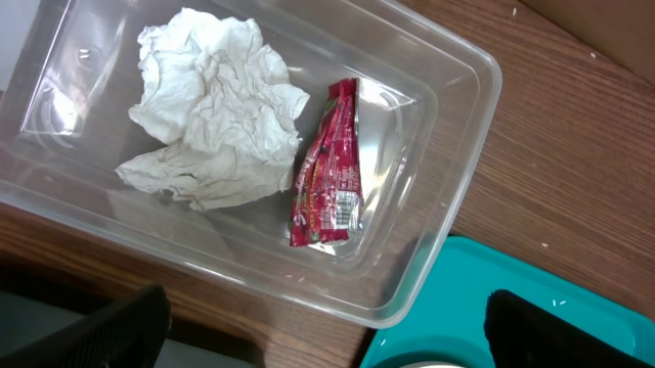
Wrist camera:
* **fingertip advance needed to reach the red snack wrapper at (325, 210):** 16.3 cm
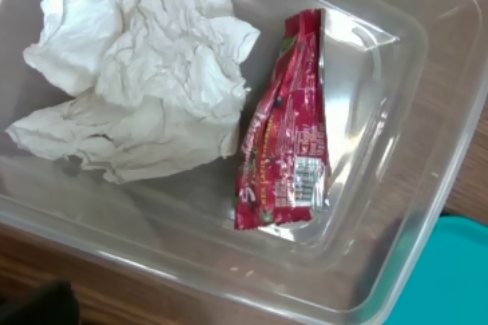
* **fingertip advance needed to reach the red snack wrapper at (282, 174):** 16.5 cm
